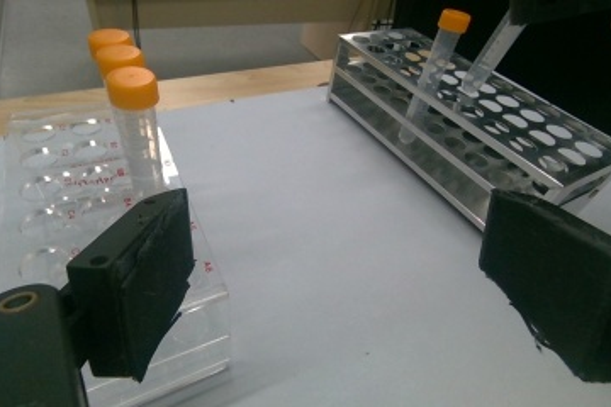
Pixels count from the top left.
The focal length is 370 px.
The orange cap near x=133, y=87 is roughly 2 cm across.
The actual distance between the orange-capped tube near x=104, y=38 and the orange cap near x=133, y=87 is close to 5 cm.
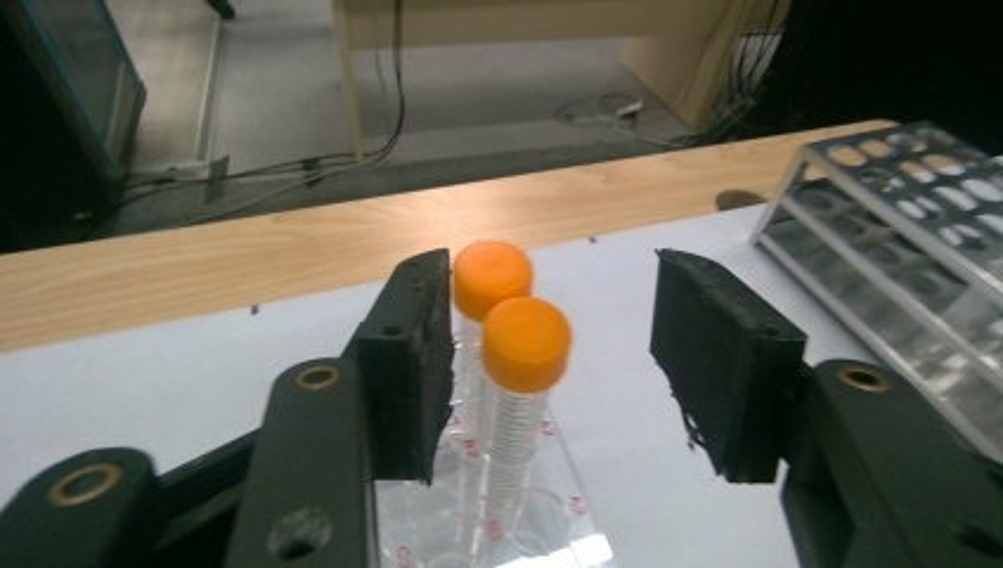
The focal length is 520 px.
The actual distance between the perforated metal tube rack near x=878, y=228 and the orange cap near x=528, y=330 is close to 26 cm.
